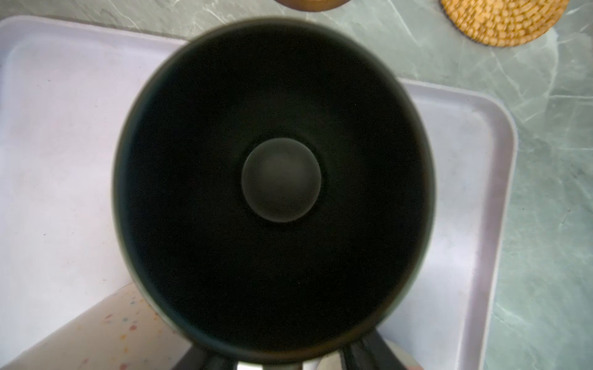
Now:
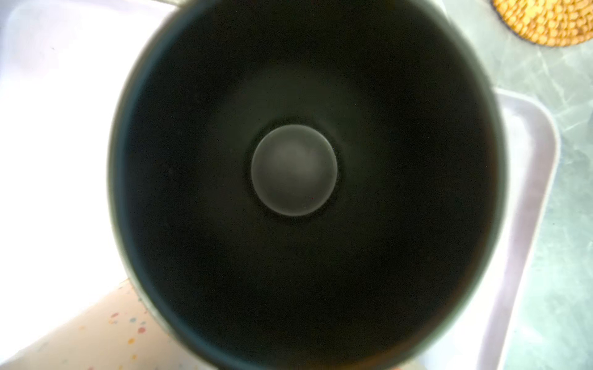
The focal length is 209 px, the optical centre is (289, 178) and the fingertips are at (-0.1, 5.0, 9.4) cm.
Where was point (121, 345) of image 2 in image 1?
[114, 340]
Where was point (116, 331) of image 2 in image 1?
[110, 329]
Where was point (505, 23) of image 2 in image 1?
[458, 29]
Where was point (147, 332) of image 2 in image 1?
[138, 329]
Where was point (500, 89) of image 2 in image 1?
[459, 89]
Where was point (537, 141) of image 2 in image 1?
[497, 133]
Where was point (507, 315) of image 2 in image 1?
[486, 300]
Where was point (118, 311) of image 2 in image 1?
[112, 313]
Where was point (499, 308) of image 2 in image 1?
[477, 292]
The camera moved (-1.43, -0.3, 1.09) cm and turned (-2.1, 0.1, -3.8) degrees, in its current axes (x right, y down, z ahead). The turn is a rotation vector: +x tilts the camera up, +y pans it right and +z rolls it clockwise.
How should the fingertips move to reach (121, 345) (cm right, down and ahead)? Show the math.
In image 1: (114, 340)
Lens distortion: small
Without the rotation = (114, 340) rotated by (2.1, -0.1, 3.8) degrees = (108, 317)
Shift in y = 317 - 345 = -28 px
Pixels from centre = 317 - 178 = 139 px
Depth = (focal length * move down - pixels from centre * move ahead) / shift = (209 * (-0.3) - 139 * 1.09) / (-28) = (-62.7 - 151.51) / (-28) = -214.21 / (-28) = 7.7 cm
Right of the camera ≈ -6.2 cm
Down from the camera ≈ 5.8 cm
From the fingertips = (right, down, depth) - fingertips = (-6.2, 5.8, 7.7) - (-0.1, 5.0, 9.4) = (-6.1, 0.8, -1.7) cm
If I closed now, would that point be between the fingertips? no
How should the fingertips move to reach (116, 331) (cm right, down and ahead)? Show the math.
In image 1: (110, 329)
Lens distortion: small
Without the rotation = (110, 329) rotated by (2.1, -0.1, 3.8) degrees = (105, 306)
Shift in y = 306 - 331 = -25 px
Pixels from centre = 306 - 178 = 128 px
Depth = (focal length * move down - pixels from centre * move ahead) / shift = (209 * (-0.3) - 128 * 1.09) / (-25) = (-62.7 - 139.52) / (-25) = -202.22 / (-25) = 8.1 cm
Right of the camera ≈ -6.7 cm
Down from the camera ≈ 5.6 cm
From the fingertips = (right, down, depth) - fingertips = (-6.7, 5.6, 8.1) - (-0.1, 5.0, 9.4) = (-6.6, 0.6, -1.3) cm
If I closed now, would that point be between the fingertips? no
